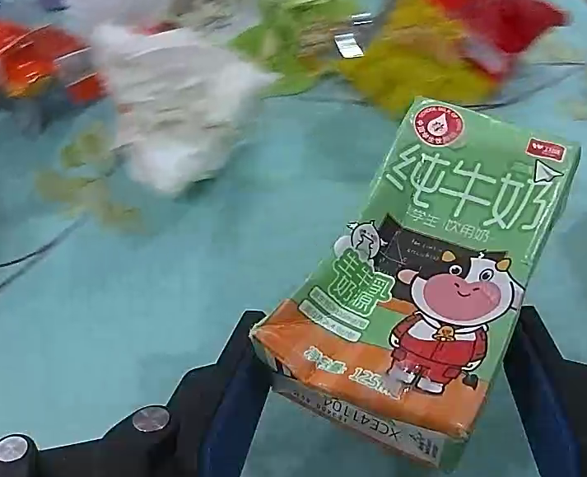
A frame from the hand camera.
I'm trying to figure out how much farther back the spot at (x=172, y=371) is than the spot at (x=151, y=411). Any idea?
0.071 m

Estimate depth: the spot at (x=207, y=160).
0.189 m

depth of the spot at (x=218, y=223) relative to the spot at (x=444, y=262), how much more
0.095 m

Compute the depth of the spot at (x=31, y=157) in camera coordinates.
0.222 m

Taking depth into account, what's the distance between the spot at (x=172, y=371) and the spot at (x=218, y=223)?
0.061 m

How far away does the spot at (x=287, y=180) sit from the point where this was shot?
0.204 m

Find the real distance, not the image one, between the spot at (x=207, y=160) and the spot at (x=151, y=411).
0.121 m

